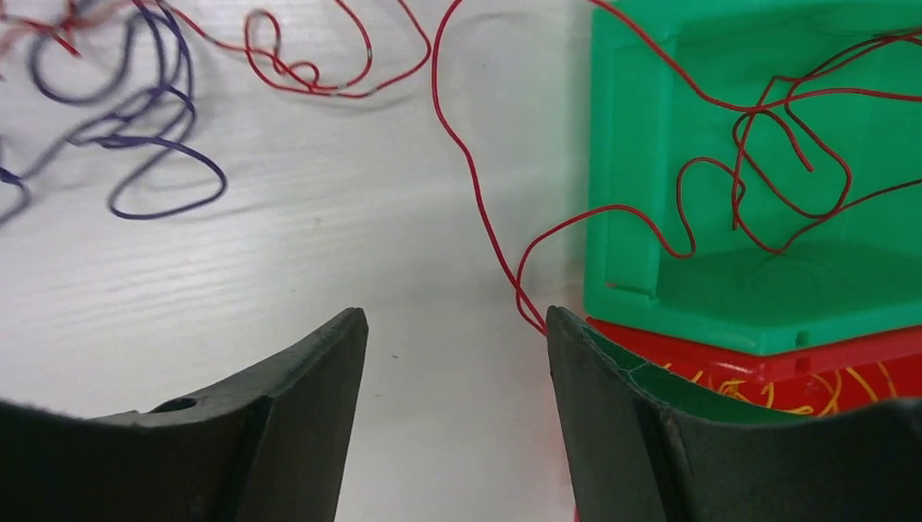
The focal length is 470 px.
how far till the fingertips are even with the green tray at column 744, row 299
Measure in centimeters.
Roughly 2.4 centimeters ahead of the tips.
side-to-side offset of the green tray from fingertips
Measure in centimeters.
About 11.5 centimeters right, I think.
